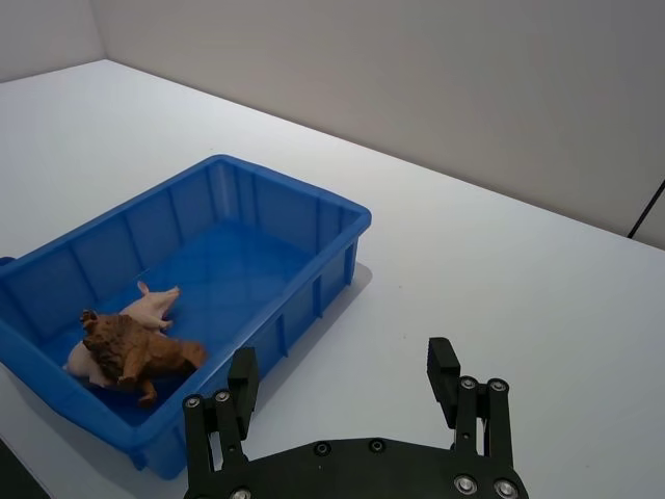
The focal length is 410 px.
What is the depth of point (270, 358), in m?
0.294
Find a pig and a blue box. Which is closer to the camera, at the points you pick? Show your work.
Pig: pixel (149, 311), depth ≈ 31.0 cm
Blue box: pixel (257, 244), depth ≈ 41.0 cm
Comparison: 31.0 < 41.0
Answer: pig
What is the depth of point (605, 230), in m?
0.469
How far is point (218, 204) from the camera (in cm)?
42.2
